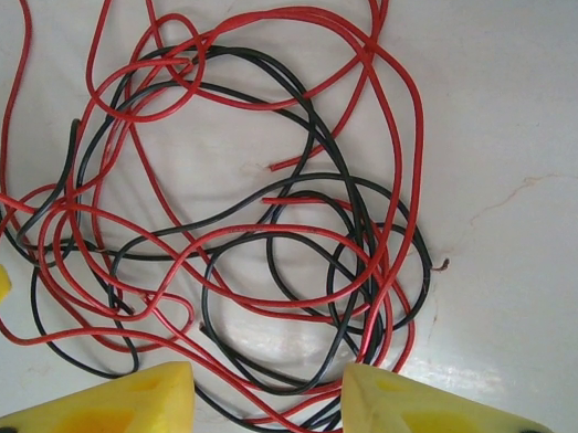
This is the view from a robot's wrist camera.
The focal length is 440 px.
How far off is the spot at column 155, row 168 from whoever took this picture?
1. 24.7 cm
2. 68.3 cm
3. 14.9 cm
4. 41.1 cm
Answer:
1. 24.7 cm
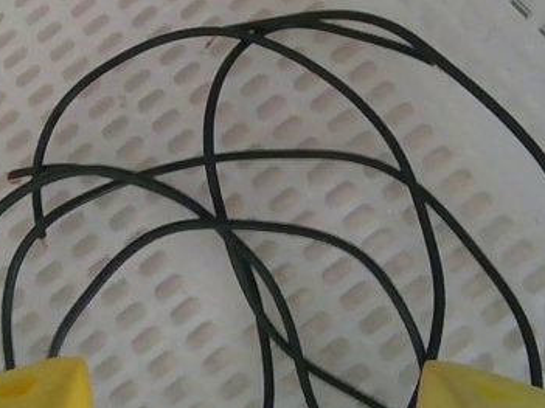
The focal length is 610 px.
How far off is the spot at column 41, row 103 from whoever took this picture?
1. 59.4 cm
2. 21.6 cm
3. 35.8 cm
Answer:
2. 21.6 cm
